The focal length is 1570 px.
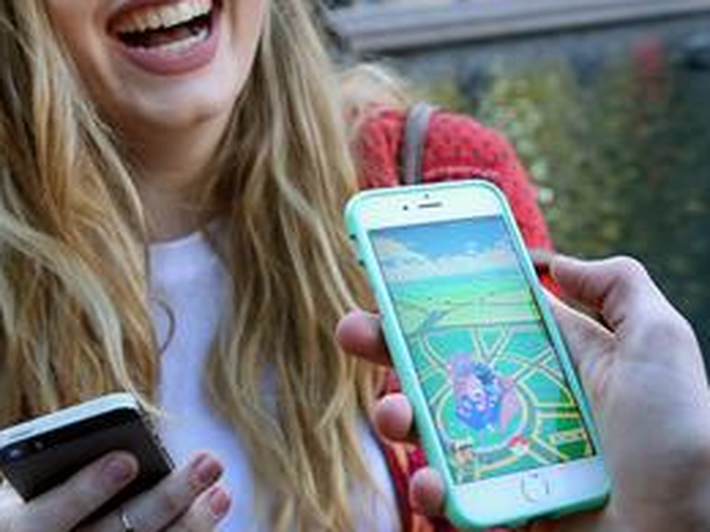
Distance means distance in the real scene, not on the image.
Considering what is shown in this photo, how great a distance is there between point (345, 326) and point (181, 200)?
677mm

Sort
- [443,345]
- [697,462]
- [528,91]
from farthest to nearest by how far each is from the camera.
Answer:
[528,91], [443,345], [697,462]

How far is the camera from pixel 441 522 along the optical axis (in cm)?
218

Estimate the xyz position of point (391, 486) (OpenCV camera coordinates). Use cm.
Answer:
(5, 31, 217)

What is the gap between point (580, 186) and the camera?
1048 cm

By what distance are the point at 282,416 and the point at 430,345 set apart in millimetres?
463

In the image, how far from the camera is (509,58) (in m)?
17.9

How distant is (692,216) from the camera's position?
9436 mm

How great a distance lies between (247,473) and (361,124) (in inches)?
23.7

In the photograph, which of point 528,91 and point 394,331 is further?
point 528,91

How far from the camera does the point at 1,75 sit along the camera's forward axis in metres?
2.27

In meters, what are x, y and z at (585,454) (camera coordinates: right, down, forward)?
(0.24, 0.20, 1.61)

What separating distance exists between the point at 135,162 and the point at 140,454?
81 centimetres

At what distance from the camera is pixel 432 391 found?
1715mm

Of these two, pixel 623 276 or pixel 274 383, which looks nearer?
pixel 623 276

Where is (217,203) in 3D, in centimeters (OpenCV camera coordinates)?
(-21, -9, 238)

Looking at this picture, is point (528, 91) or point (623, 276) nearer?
point (623, 276)

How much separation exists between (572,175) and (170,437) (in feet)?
29.2

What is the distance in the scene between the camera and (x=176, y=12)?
2.30 m

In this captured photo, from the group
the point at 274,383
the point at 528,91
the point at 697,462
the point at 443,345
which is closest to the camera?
the point at 697,462

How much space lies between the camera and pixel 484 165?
227 cm

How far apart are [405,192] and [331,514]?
45cm

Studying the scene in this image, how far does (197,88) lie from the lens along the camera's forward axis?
2.30 meters
